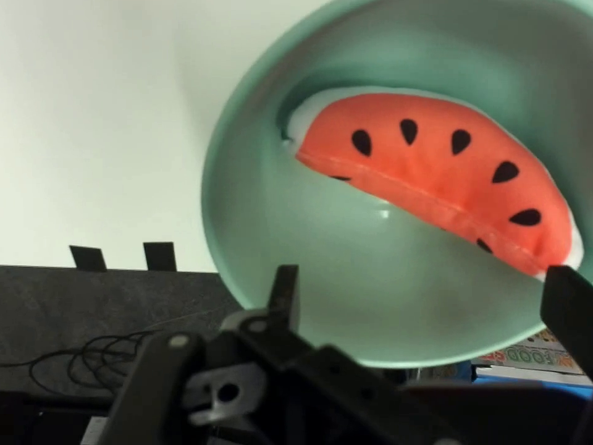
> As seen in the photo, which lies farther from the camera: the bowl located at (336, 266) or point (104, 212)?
point (104, 212)
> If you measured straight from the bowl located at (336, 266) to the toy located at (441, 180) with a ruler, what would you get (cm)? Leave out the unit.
6.9
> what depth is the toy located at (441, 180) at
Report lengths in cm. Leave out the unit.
18.5
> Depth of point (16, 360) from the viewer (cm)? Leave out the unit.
143.6
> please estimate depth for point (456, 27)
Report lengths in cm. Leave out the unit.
17.2
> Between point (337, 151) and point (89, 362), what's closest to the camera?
point (337, 151)
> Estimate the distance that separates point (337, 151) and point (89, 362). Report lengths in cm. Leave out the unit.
149.4
